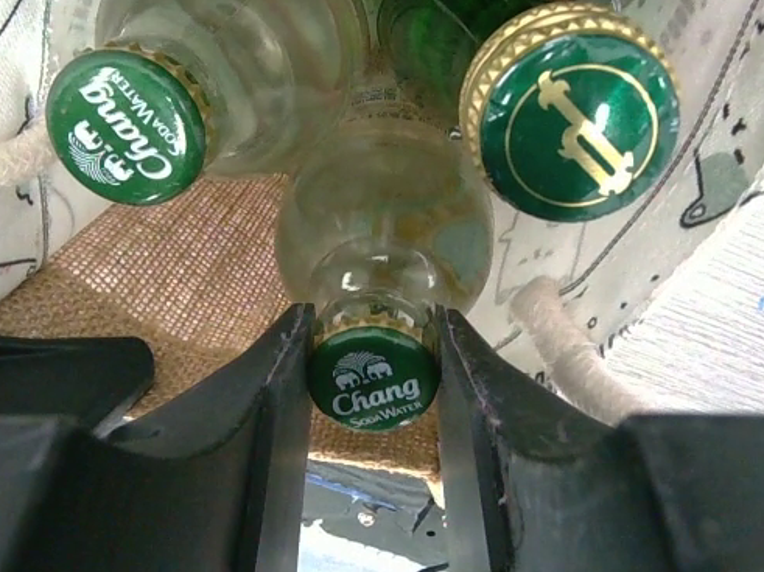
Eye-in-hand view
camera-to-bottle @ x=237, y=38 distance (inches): 4.5
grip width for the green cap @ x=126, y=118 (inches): 1.0
